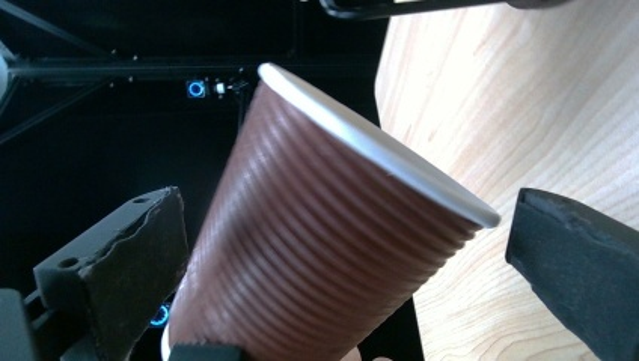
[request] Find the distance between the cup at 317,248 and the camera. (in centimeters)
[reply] 8.2 centimeters
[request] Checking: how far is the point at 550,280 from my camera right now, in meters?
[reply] 0.075 meters
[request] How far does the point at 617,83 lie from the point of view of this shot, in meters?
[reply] 0.149 meters
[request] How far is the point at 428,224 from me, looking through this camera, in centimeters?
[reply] 7.9 centimeters
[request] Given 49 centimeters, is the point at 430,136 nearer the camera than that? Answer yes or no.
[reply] Yes
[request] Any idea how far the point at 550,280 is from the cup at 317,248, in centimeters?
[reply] 5.4 centimeters
